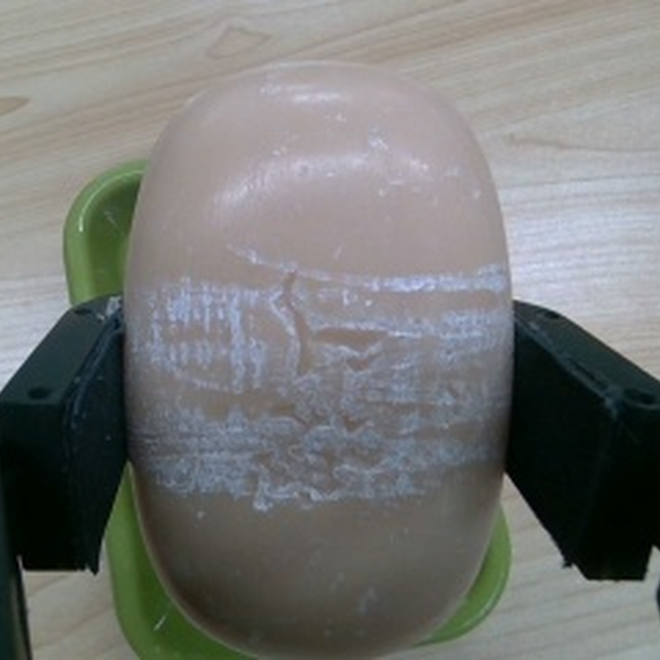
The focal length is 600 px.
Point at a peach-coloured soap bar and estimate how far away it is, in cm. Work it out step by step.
Position in the image: (317, 279)
Endpoints: (127, 360), (510, 360)
Apparent size = 510 - 127 = 383 px
Real size ≈ 5.1 cm
Depth = focal length × real size / apparent size = 600 × 5.1 / 383 = 8.0 cm
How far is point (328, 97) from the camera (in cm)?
7.9
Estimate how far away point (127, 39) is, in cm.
20.4
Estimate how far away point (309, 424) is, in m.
0.07
